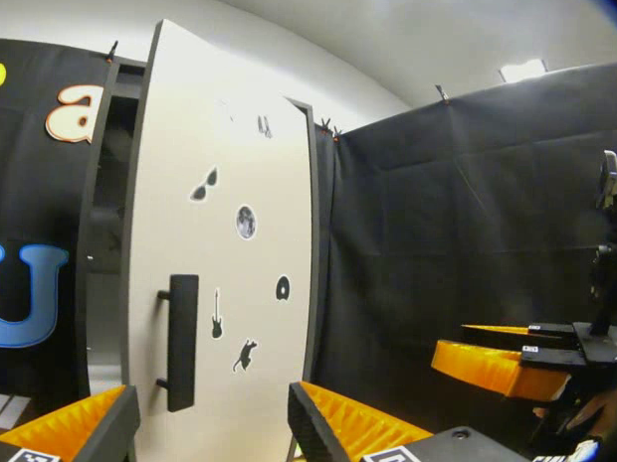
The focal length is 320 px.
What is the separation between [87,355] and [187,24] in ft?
5.176

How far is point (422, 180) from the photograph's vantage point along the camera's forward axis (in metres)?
1.247

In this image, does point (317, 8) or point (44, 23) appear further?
point (317, 8)

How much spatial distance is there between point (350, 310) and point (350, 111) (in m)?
1.407

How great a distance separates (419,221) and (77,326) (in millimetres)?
1192

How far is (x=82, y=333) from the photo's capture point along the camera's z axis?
302mm

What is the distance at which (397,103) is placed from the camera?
2.629 meters

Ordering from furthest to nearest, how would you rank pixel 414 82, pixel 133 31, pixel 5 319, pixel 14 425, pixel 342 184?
1. pixel 414 82
2. pixel 342 184
3. pixel 133 31
4. pixel 5 319
5. pixel 14 425

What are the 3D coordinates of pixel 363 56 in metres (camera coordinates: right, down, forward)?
(0.531, -1.484, 2.091)

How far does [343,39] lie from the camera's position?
190.4 centimetres

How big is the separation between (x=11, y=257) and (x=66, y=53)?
0.758 meters

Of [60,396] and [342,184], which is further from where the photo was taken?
[342,184]

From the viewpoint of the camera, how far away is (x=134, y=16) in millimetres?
915

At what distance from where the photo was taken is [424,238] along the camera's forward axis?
3.941ft

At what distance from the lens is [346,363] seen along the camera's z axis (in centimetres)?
125.3

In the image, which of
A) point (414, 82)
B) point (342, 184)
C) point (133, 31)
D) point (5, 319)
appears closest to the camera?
point (5, 319)

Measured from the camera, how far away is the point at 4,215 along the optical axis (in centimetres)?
50.3

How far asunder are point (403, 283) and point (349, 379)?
501mm

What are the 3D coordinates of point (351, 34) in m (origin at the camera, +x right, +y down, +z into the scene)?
(0.431, -1.540, 1.848)

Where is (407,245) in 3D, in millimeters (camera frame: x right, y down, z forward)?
(401, 63, 1236)

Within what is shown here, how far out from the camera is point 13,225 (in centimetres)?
52.0

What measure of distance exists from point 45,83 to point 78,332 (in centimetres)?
84.4
